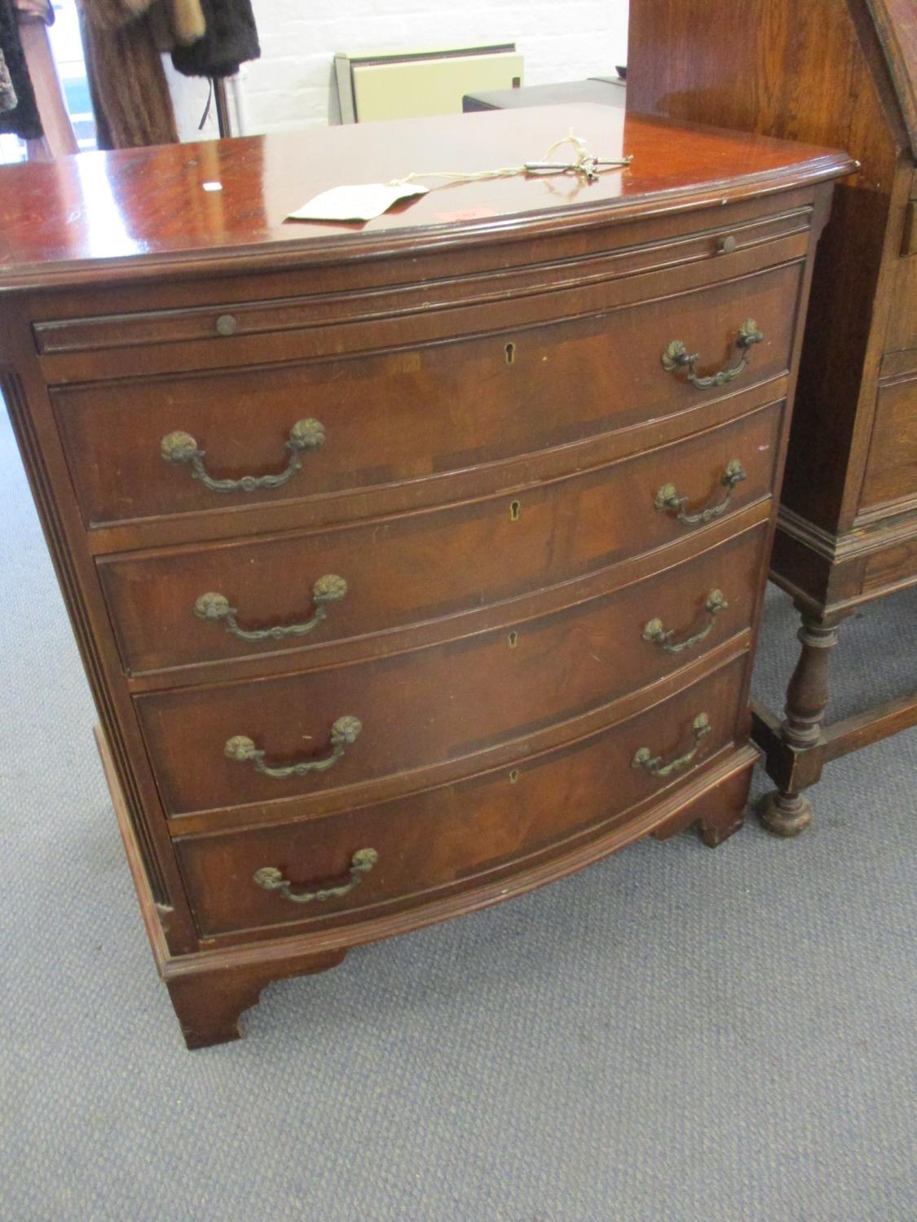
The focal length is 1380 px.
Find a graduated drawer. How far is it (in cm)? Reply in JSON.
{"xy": [412, 403], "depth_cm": 114.1}
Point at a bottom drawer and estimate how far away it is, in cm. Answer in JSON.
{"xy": [454, 821], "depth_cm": 140.6}
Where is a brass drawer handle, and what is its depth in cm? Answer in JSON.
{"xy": [246, 483], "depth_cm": 111.9}
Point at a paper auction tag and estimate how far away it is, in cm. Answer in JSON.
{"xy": [354, 202], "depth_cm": 113.8}
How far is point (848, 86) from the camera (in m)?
1.291
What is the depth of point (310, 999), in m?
1.539
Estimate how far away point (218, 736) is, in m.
1.258
